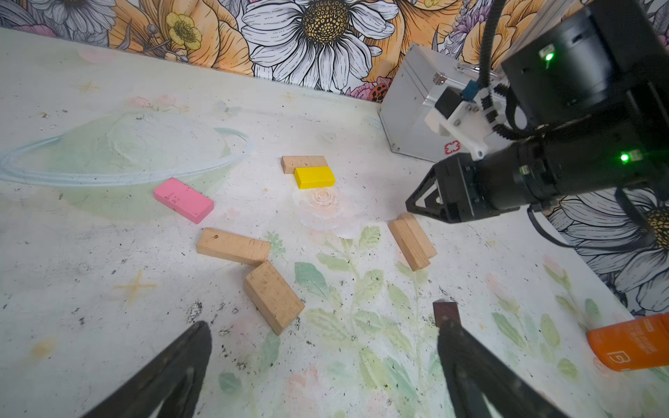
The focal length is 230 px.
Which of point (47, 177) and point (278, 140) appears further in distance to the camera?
point (278, 140)

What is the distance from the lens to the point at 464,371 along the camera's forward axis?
0.08m

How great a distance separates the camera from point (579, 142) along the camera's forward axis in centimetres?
18.1

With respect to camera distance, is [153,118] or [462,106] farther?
[153,118]

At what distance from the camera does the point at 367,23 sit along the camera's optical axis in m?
0.54

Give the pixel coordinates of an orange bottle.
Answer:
(630, 344)

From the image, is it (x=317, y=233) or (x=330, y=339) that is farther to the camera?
(x=317, y=233)

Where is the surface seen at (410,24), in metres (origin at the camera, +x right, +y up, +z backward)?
(0.201, 0.393, -0.559)

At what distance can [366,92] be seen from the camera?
2.183 feet

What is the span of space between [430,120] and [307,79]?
1.318 feet

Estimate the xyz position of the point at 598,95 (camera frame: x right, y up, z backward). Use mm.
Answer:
(183, 66, -158)

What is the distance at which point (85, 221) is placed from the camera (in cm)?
24.4

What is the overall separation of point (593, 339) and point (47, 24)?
102.9 cm

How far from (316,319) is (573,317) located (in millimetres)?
439

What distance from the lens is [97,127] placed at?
31.7cm

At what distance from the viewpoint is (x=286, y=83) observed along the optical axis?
1.942 feet

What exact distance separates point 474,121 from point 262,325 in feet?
1.00

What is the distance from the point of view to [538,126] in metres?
0.19

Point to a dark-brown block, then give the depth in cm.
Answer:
(445,311), 30.3 cm
